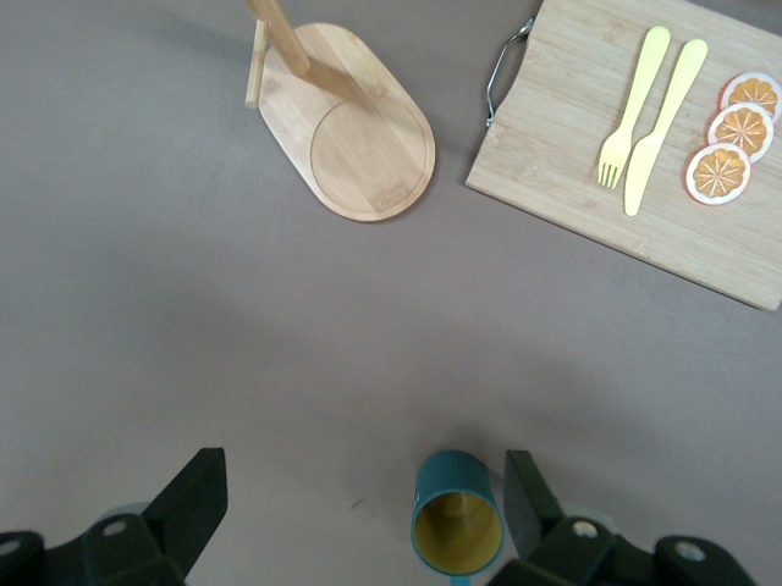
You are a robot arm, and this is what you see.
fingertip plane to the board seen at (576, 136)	31.7 centimetres
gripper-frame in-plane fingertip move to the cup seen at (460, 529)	right by 7.4 centimetres, down by 19.0 centimetres
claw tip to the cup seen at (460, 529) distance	34.9 centimetres
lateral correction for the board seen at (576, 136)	right by 18.7 centimetres
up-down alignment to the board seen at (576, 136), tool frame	up by 19.4 centimetres
